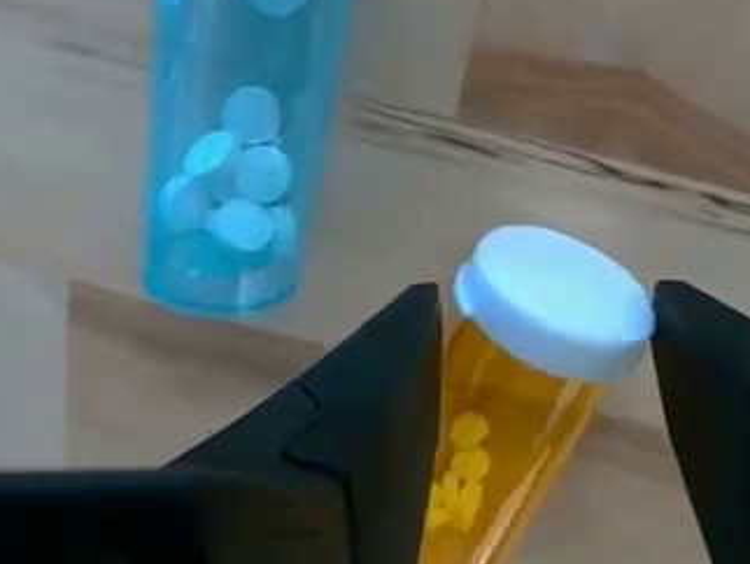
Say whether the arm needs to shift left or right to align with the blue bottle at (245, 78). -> Easy: left.
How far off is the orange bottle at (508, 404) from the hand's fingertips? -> That's about 1.6 centimeters.
